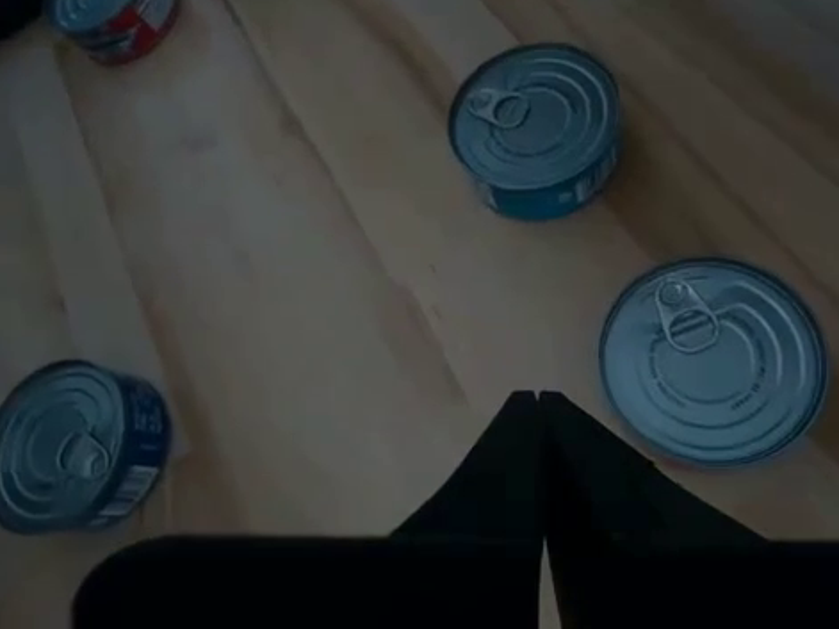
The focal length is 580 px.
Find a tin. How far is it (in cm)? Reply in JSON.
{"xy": [79, 433], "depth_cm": 28.3}
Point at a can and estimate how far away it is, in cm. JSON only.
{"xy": [535, 111], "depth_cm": 28.5}
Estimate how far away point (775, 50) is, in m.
0.30
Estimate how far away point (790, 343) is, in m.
0.22
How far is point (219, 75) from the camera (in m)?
0.39
